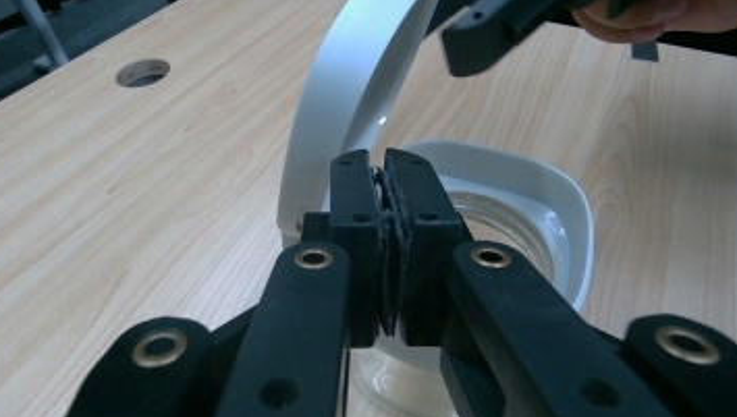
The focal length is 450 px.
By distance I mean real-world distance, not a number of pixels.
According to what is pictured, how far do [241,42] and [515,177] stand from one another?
361mm

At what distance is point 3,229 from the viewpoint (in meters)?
0.280

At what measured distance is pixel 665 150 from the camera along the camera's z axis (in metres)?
0.328

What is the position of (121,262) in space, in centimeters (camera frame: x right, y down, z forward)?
(-14.9, 3.2, 26.3)

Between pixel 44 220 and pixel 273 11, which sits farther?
pixel 273 11

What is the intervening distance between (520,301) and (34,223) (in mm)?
325

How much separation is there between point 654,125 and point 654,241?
11.9cm

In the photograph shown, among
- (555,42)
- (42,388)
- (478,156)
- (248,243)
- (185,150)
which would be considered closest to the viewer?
(478,156)

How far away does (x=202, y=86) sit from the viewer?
0.389 meters

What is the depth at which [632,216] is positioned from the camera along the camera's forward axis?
0.943 ft

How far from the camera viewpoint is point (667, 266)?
263 millimetres

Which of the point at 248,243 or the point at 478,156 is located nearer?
the point at 478,156

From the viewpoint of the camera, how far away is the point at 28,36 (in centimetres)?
178.0

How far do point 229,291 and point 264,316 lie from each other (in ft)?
0.663

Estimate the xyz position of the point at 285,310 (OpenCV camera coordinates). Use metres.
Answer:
(-0.012, 0.014, 0.063)

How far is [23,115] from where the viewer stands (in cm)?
36.3

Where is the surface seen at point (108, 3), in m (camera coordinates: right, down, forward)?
(-1.214, -0.961, 2.004)

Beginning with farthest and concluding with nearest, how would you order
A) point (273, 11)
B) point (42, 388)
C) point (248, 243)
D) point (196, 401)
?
1. point (273, 11)
2. point (248, 243)
3. point (42, 388)
4. point (196, 401)

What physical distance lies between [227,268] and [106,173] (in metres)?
0.134

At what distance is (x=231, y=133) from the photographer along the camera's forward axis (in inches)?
13.55

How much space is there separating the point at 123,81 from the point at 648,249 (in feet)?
1.412

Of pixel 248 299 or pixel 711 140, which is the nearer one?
pixel 248 299

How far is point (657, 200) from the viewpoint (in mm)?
296
